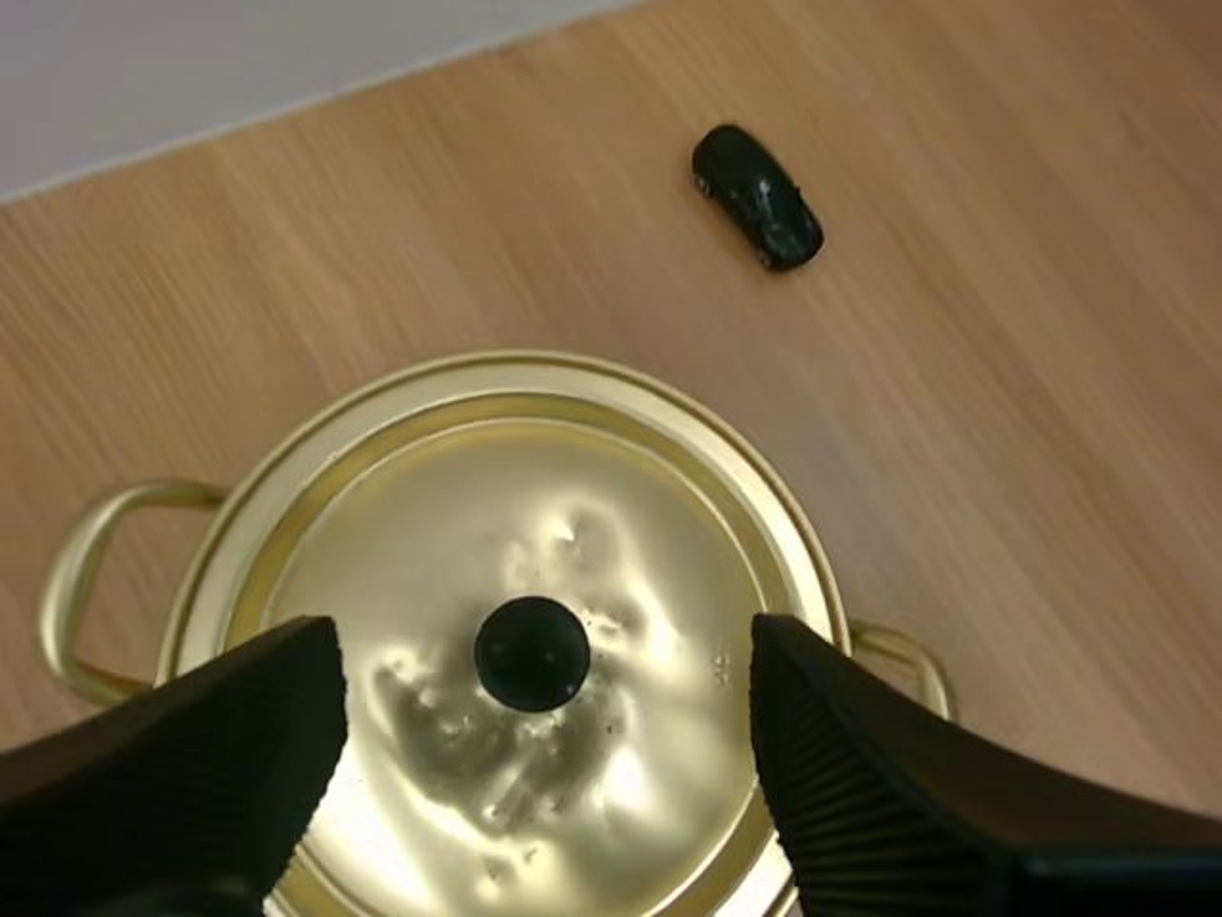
In terms of the image's left and right, which way does the car go to reach the lid?
=> Left
Thinking about the lid, would the car need to go farther away from the camera or closer to the camera to end up in the same spot?
=> Closer
Is the car narrower than 56 millimetres or not?
=> Yes
with the lid as reference, is the car up or down in the image
=> Up
